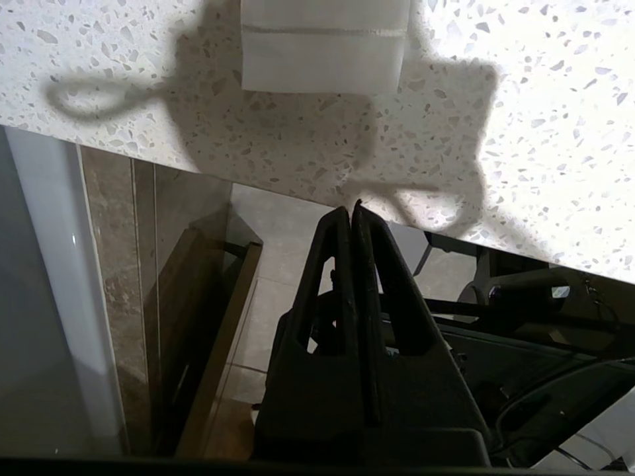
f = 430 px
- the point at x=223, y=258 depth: 127.5 cm
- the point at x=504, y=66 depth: 15.0 cm
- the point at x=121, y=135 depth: 18.6 cm
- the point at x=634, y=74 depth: 14.6 cm
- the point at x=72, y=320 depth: 66.4 cm
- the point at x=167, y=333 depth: 82.9 cm
